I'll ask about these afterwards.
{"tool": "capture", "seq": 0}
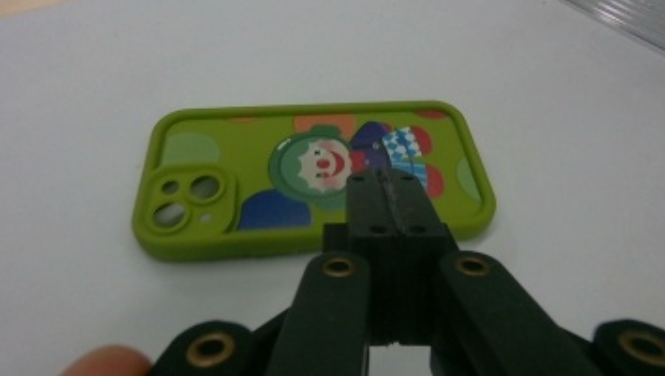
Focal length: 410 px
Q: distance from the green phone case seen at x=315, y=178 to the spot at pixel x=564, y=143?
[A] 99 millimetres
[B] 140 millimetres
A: [B]
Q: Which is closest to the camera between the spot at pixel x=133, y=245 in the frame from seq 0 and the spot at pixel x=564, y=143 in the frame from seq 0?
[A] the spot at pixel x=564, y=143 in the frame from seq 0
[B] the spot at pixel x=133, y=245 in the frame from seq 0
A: [B]
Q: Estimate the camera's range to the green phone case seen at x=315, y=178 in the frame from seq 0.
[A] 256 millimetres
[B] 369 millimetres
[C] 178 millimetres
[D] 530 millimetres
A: [C]
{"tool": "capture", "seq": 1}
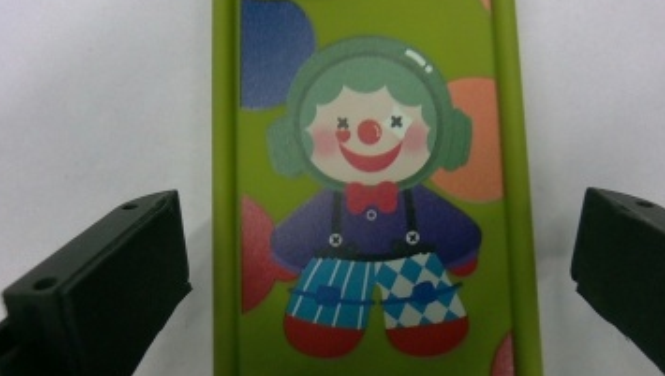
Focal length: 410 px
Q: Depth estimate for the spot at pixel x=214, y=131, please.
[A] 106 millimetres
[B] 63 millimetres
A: [A]
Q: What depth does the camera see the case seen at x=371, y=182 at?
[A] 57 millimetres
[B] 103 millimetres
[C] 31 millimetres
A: [B]
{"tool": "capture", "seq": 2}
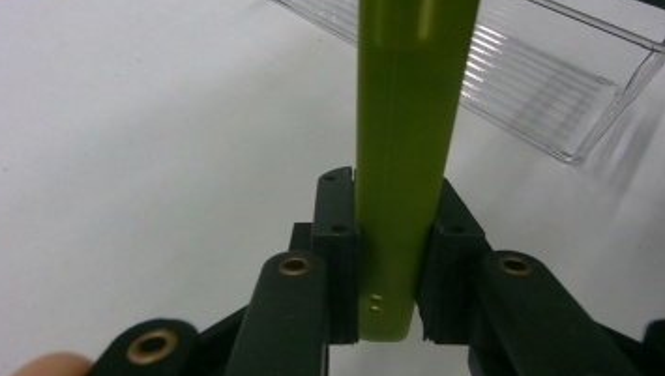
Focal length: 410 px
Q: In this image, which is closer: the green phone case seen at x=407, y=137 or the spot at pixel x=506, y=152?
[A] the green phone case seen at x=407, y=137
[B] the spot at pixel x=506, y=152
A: [A]
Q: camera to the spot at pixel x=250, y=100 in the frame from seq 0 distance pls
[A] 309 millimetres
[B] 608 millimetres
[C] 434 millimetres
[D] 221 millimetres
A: [D]
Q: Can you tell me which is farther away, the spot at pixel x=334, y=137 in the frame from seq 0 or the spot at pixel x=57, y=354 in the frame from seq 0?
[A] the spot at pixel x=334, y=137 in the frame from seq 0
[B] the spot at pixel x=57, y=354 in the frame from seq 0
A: [A]
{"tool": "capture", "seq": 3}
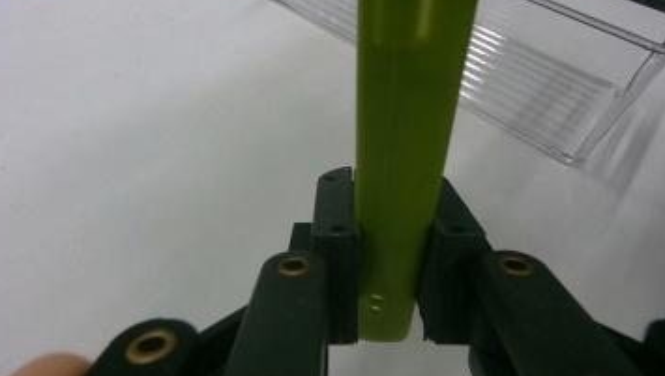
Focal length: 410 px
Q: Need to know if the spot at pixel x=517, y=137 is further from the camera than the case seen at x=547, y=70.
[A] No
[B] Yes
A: [A]
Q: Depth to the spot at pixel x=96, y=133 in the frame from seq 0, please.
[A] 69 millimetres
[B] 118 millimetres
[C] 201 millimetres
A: [C]
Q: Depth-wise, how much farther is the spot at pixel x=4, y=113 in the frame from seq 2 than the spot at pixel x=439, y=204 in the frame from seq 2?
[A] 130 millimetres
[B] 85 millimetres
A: [A]
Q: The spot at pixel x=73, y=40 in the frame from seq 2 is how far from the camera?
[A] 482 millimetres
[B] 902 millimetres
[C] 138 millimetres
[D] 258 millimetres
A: [D]
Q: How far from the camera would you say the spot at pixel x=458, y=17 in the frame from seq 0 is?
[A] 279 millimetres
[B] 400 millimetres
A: [A]
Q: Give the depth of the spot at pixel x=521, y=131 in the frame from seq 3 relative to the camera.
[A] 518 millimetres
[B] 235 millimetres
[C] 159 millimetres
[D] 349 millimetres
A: [B]
